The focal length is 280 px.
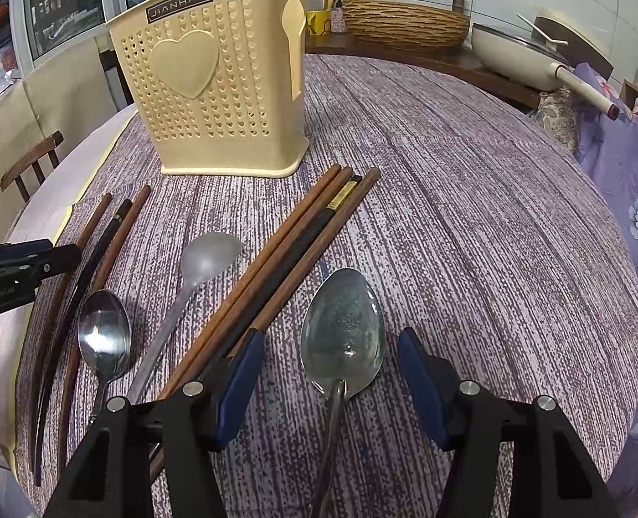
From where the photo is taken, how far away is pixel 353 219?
6.77 inches

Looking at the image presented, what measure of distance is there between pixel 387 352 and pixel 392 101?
0.301 metres

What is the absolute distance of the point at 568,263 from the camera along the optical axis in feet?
0.465

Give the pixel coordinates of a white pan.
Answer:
(521, 53)

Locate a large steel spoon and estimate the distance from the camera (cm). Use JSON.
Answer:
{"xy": [342, 331], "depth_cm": 11.2}

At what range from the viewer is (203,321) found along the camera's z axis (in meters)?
0.133

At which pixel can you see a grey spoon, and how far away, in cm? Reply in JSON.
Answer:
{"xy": [206, 258], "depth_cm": 15.4}

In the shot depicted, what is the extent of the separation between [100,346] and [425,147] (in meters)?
0.279

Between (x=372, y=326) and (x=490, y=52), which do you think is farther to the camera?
(x=490, y=52)

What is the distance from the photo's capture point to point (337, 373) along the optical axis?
110 millimetres

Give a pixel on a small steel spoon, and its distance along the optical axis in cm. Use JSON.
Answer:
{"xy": [103, 331], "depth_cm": 10.7}

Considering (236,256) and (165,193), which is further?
(165,193)

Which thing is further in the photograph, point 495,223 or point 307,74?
point 307,74

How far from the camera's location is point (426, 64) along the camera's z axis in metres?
0.514

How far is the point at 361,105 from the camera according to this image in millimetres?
286

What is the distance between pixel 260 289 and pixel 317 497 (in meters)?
0.102

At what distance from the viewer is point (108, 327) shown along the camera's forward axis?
0.109m

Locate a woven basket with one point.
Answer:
[402,21]

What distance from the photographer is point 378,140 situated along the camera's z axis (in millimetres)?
231

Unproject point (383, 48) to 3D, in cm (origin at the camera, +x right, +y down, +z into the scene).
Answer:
(15.7, -53.9, 55.6)

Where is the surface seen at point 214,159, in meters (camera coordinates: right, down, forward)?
(-0.082, -0.078, 0.200)

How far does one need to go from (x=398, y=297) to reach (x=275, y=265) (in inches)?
2.60

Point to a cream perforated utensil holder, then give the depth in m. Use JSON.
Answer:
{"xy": [219, 86], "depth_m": 0.148}
